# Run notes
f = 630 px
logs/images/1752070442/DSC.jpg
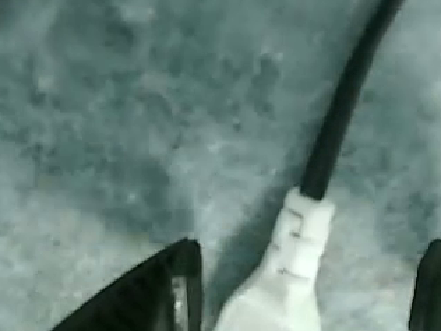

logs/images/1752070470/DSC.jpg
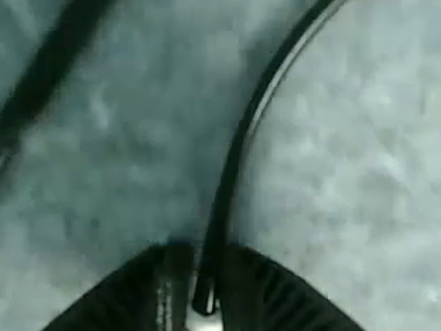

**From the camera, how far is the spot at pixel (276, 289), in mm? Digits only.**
107

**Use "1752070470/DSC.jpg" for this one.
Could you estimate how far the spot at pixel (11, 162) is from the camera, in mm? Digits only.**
111

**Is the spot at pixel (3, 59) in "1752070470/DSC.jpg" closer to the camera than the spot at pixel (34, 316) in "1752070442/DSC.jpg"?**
Yes.

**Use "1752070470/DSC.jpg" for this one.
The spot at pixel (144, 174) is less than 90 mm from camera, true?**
No.

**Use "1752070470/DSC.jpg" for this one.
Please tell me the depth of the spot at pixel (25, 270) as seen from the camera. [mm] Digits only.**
121

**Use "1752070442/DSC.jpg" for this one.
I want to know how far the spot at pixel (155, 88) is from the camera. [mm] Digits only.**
111

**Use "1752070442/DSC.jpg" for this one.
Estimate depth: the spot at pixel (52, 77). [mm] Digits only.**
111

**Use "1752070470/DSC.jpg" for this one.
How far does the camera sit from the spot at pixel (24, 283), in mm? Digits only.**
122

